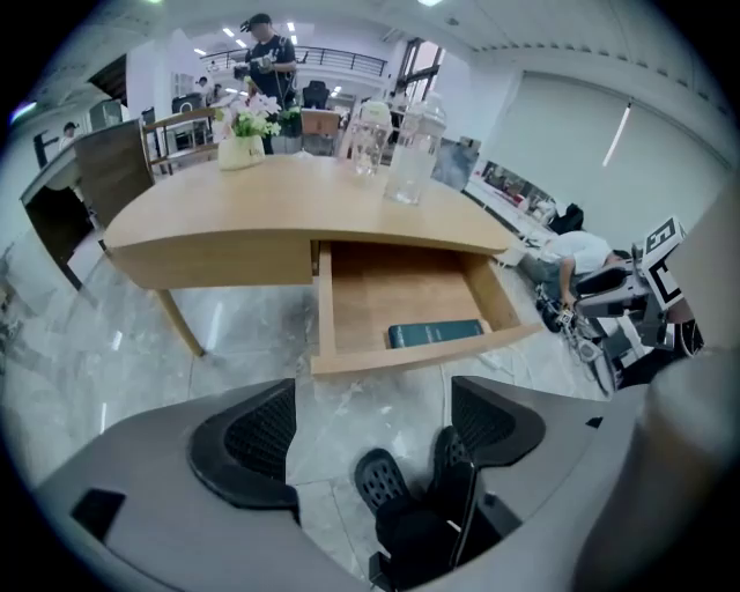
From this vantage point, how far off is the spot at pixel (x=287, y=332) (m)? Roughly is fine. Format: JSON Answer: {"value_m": 0.56}
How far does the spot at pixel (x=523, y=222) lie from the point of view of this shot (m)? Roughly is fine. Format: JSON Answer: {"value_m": 1.87}
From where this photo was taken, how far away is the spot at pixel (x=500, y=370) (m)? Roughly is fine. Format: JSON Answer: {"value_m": 0.63}
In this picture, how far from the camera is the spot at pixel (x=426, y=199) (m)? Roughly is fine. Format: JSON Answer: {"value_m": 0.37}
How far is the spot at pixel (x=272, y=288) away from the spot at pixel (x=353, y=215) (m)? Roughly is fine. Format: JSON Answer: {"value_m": 0.58}
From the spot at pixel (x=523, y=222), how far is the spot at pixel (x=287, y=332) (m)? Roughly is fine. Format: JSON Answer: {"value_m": 2.89}
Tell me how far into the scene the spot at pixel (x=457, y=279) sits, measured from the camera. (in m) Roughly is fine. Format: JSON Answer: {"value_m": 0.37}
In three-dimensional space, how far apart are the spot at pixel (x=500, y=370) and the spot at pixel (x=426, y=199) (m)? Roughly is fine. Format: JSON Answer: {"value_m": 0.74}
